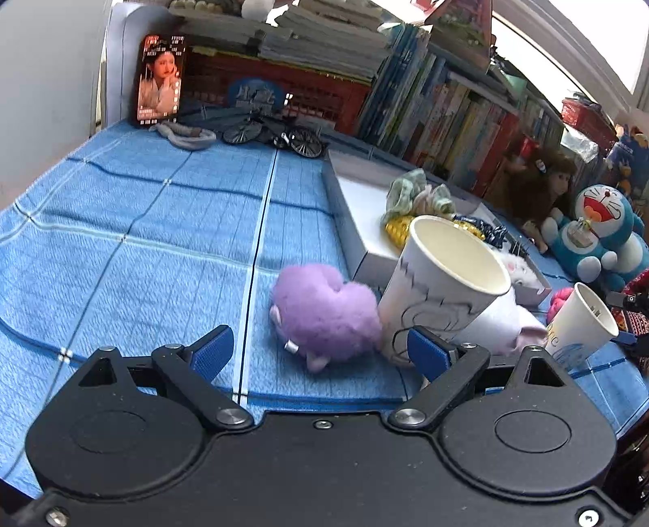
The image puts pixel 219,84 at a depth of 456 millimeters.
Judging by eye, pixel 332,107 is 500 millimeters from the camera.
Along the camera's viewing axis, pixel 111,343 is 142 millimeters out.
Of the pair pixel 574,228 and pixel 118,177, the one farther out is pixel 574,228.
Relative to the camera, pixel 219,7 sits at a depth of 364 millimeters.
